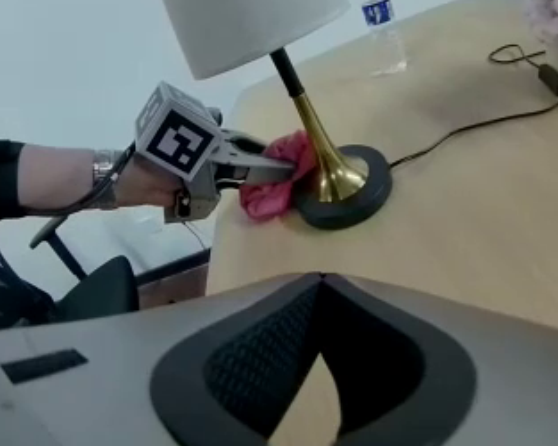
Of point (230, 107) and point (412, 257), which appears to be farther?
point (230, 107)

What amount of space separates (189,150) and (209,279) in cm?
17.1

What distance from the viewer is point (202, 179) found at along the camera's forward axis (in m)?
0.295

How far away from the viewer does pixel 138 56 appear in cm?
79.2

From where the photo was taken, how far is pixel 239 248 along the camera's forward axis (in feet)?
1.213

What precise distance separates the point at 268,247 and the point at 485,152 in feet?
0.972

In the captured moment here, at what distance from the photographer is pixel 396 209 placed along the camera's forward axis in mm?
286

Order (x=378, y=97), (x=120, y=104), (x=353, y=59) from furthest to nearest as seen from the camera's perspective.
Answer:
(x=120, y=104) > (x=353, y=59) > (x=378, y=97)

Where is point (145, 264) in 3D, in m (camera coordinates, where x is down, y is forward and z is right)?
(0.268, 1.590, -0.779)

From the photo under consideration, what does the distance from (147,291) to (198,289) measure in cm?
42.9

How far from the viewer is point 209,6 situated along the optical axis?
13.9 cm

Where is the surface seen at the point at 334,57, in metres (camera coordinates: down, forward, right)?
(-0.510, 0.716, 0.163)

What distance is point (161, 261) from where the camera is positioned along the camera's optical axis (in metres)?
1.567

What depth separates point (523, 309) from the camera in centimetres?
16.5

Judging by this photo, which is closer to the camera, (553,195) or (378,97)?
(553,195)

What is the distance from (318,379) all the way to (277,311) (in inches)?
6.81

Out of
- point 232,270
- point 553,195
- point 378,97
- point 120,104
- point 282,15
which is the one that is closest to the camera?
point 282,15

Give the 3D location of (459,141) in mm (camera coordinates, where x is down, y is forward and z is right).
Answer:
(-95, 291, 235)

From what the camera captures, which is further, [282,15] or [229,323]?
[282,15]

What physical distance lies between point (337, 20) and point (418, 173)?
76.7 cm

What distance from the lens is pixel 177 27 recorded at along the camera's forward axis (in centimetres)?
16.5

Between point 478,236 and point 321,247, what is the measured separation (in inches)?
6.49

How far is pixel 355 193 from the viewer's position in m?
0.302
